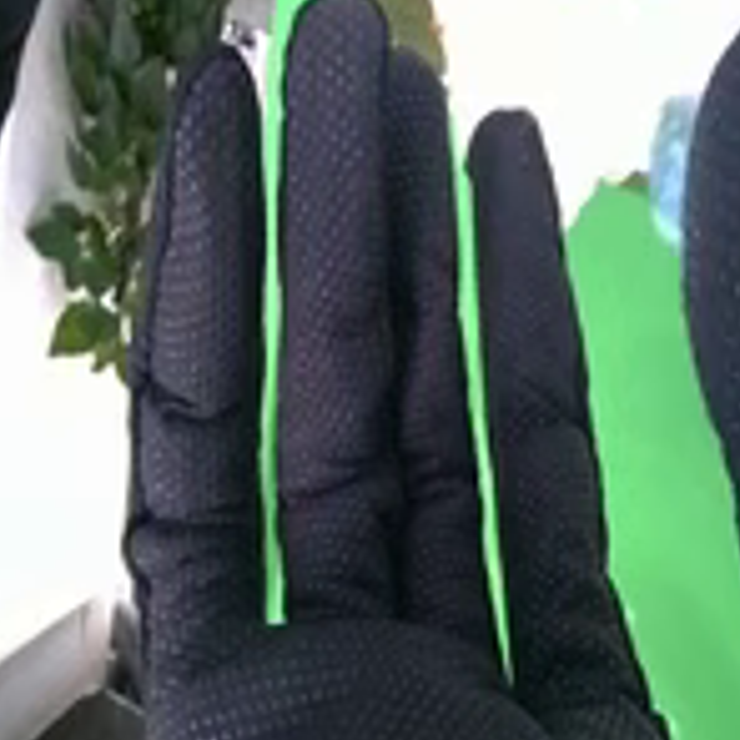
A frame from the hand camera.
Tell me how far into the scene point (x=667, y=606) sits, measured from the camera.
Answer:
46 inches.
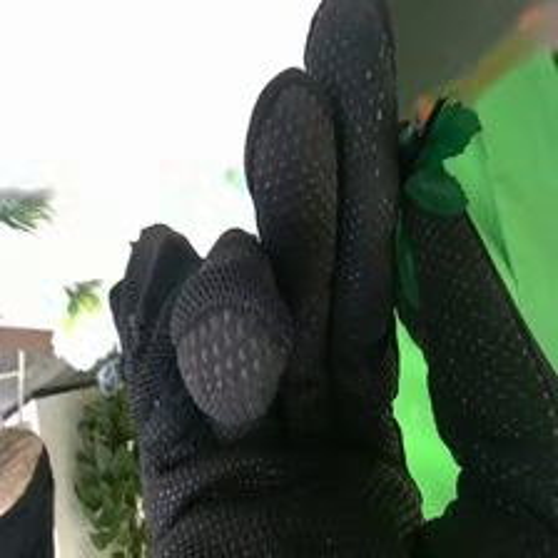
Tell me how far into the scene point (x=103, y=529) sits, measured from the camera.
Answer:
98 inches.
